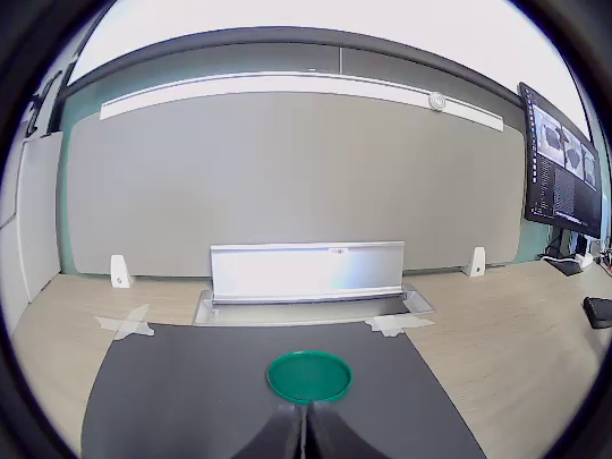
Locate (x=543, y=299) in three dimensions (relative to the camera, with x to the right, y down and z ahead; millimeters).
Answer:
(478, 134, 434)

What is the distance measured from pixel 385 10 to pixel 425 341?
0.57 metres

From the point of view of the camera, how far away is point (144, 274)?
0.49 meters

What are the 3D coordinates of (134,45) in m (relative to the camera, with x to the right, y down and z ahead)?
(-0.342, -0.371, 0.377)

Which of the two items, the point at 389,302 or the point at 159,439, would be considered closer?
the point at 159,439

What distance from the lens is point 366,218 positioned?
51.0 centimetres

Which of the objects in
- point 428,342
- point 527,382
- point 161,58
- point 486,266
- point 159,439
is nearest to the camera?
point 159,439

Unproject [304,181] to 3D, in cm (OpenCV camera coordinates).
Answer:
(-0.3, -7.1, 48.0)

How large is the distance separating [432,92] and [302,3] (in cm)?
28.6

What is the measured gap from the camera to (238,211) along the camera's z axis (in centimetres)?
48.1

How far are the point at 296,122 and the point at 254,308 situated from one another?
0.952ft

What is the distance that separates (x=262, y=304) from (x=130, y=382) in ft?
0.93

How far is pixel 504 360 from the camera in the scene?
29.1 cm

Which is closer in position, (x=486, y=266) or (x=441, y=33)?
(x=441, y=33)

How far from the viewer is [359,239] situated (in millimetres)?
521

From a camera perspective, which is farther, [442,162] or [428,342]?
[442,162]

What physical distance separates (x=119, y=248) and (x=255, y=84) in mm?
358

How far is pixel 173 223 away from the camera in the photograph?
47.1 centimetres

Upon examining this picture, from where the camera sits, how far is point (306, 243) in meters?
0.51

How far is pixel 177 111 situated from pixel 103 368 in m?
0.39

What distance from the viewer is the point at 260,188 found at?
0.47 metres

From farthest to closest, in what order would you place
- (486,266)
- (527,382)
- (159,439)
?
(486,266) → (527,382) → (159,439)

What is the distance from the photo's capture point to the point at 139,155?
0.43 m
